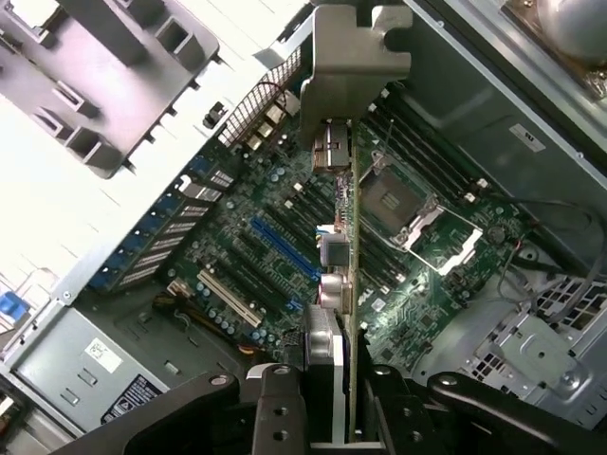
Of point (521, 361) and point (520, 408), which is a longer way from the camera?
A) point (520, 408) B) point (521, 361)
B)
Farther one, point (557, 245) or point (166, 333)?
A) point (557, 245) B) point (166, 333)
A)
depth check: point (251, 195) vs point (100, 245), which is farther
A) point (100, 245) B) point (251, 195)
B)
